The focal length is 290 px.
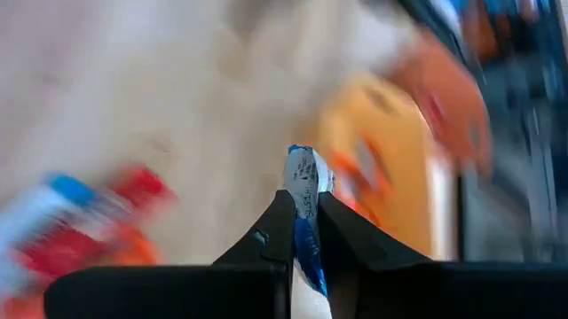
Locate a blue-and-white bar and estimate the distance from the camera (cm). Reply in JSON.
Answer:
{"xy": [306, 190], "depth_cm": 10.2}

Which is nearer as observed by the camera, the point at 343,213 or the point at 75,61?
the point at 343,213

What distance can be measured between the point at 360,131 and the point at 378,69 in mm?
145

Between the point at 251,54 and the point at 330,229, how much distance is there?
26.8cm

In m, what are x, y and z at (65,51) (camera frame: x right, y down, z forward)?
(-0.156, -0.077, 0.206)

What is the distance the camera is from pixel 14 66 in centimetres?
18.7

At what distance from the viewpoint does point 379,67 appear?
1.512 ft

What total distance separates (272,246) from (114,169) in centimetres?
19.0

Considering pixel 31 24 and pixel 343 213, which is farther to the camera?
pixel 31 24

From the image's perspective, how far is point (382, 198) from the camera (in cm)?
36.1

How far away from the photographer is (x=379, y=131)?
36.9 centimetres

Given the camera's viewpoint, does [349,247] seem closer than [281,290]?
No

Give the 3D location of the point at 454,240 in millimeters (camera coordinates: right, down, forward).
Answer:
(303, 145, 503)

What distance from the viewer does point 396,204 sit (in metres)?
0.356

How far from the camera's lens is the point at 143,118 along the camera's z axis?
0.754 ft

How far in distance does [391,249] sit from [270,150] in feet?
0.789

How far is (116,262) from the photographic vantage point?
0.187 metres

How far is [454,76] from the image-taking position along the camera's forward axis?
448 mm
